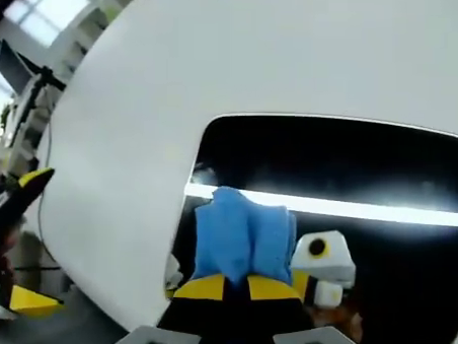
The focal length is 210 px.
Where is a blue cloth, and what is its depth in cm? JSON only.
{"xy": [244, 236], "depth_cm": 11.0}
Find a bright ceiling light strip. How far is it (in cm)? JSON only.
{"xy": [307, 205], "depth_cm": 12.4}
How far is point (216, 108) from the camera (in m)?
0.188
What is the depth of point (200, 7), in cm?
29.0
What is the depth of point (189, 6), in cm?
30.9
